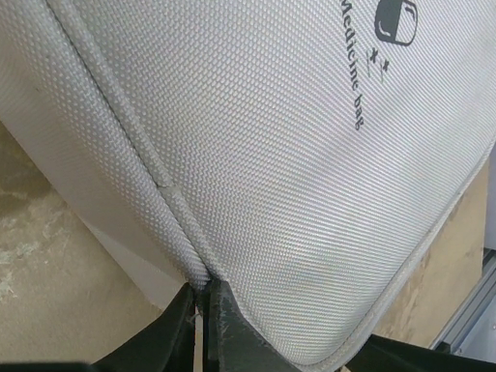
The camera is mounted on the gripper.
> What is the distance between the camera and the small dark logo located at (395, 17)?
Approximately 16.4 centimeters.
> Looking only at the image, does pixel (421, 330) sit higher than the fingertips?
No.
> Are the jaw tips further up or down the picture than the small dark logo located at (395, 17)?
Down.
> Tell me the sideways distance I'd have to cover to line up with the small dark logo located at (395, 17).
7.4 centimeters right.
